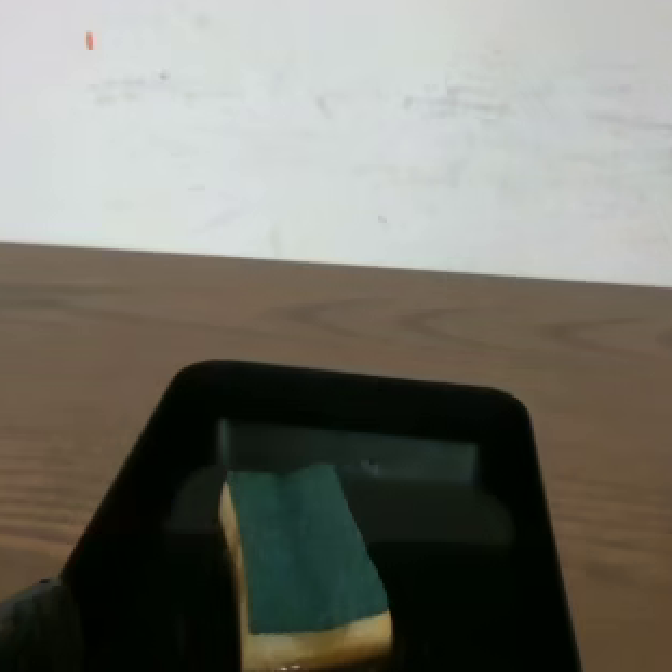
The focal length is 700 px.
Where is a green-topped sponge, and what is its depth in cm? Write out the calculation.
Pixel: (307, 586)
Opposite edges: (233, 576), (366, 557)
Size in pixels = √((366 − 233)² + (576 − 557)²) = 134 px
True size ≈ 5.2 cm
Distance from the camera = focal length × true size / size in pixels = 700 × 5.2 / 134 = 27.2 cm
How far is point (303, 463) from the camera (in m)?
0.37
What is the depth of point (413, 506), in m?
0.35
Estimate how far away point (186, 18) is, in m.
0.51
